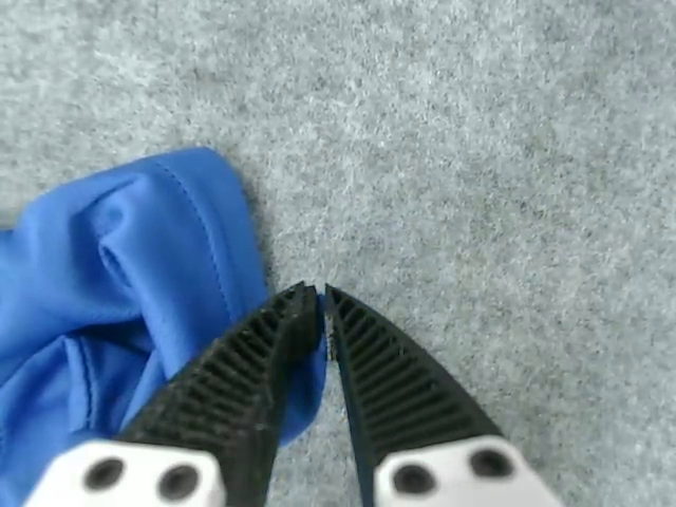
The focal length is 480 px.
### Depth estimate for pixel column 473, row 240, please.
Roughly 153mm.

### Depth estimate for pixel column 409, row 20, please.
Roughly 144mm.

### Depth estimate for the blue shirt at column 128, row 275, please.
Roughly 120mm.

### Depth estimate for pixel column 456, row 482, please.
Roughly 73mm.

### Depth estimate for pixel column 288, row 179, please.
Roughly 143mm.

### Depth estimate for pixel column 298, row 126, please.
Roughly 143mm.

